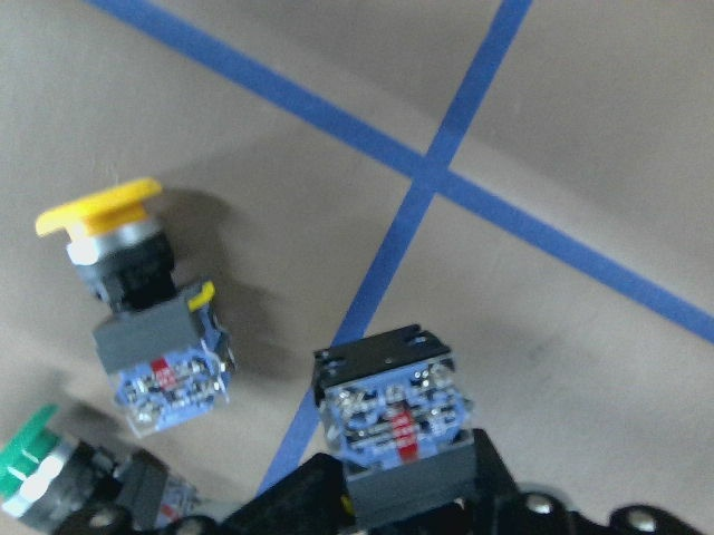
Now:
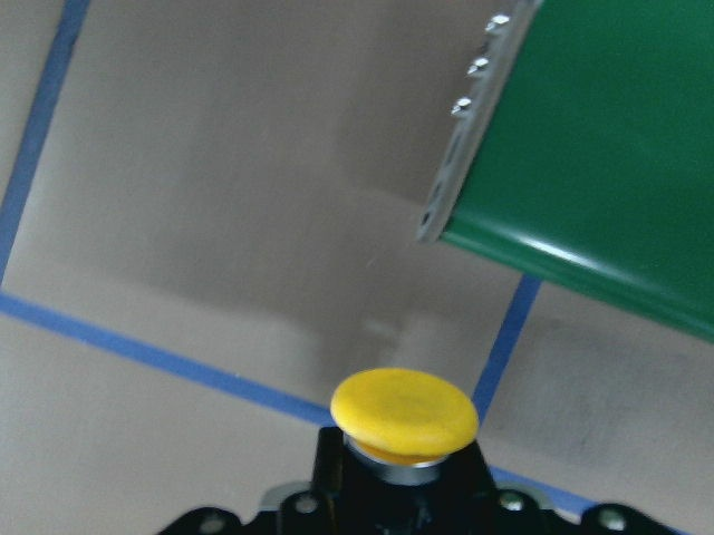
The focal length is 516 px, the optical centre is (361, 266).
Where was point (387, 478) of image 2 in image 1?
moved
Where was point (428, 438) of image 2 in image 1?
moved
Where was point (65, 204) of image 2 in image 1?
out of view
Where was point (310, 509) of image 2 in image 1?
on the gripper
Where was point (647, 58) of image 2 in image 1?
out of view
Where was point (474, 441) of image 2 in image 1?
on the gripper
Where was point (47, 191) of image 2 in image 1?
out of view
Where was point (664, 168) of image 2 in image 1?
out of view
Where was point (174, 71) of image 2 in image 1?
out of view
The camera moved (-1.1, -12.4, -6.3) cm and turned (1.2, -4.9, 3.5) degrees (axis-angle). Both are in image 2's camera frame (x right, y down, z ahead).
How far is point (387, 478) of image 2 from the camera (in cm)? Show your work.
Match in image 1: it moved, so can't triangulate
Depth ≈ 13.4 cm
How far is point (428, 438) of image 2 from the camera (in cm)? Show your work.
Match in image 1: it moved, so can't triangulate
Depth ≈ 13.2 cm
